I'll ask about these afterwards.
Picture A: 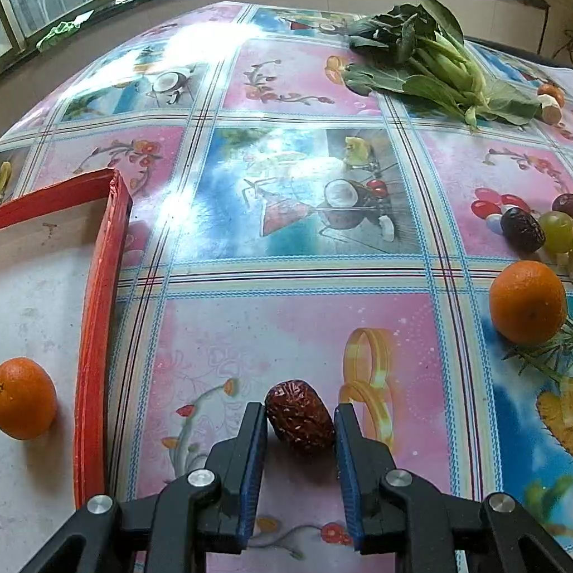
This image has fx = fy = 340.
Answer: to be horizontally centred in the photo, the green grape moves left.
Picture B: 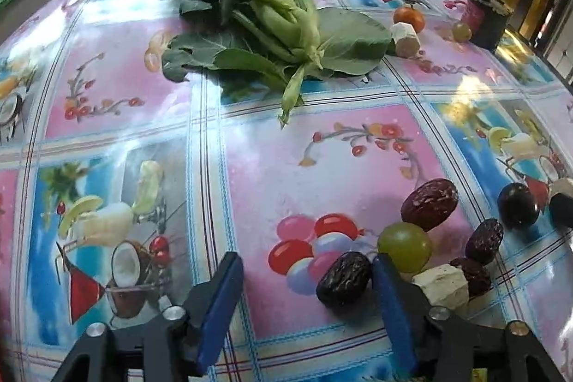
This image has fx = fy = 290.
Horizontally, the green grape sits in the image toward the right.
